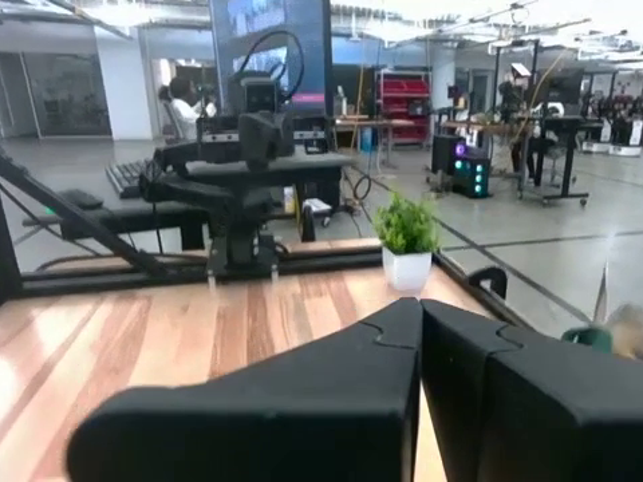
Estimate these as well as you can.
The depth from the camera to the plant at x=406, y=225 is 69.0 cm.
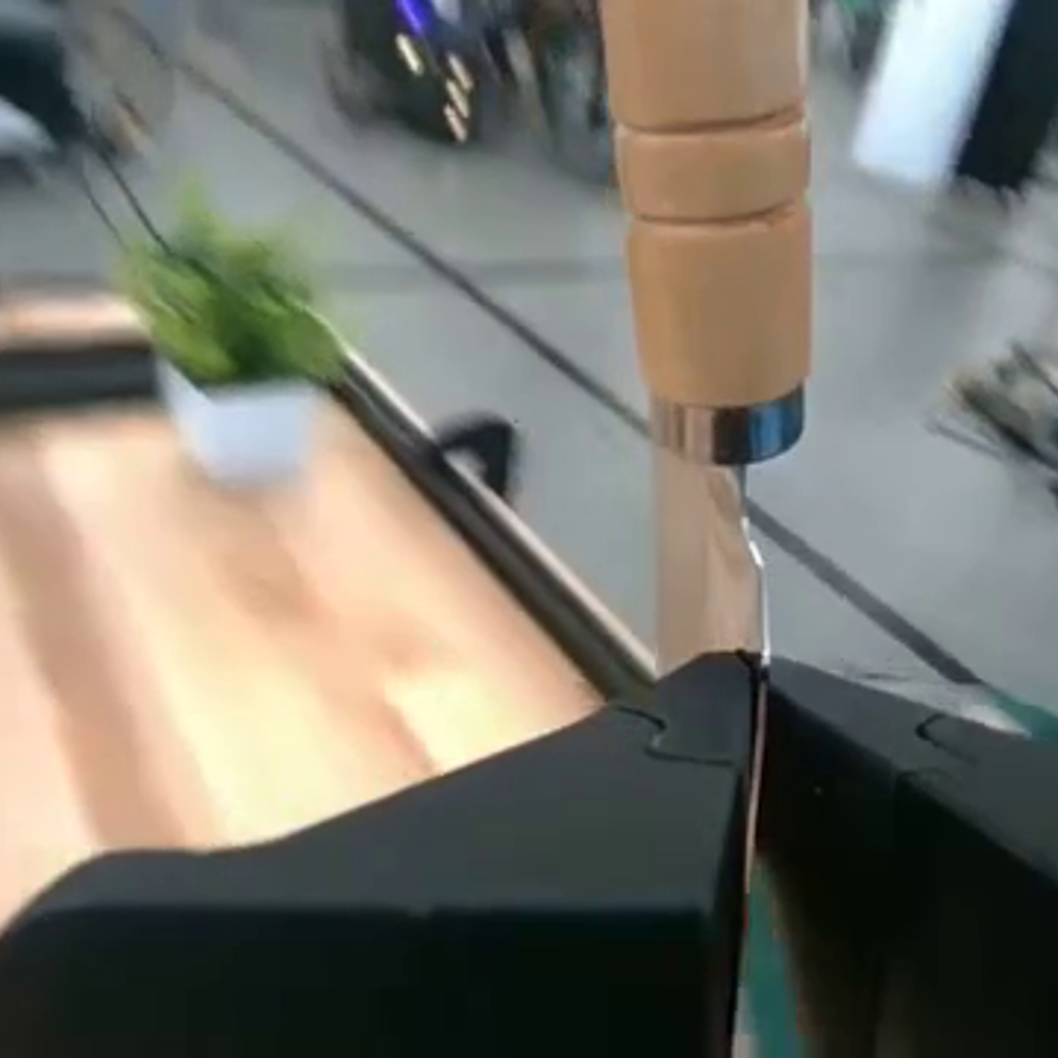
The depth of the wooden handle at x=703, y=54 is 8.1 cm.
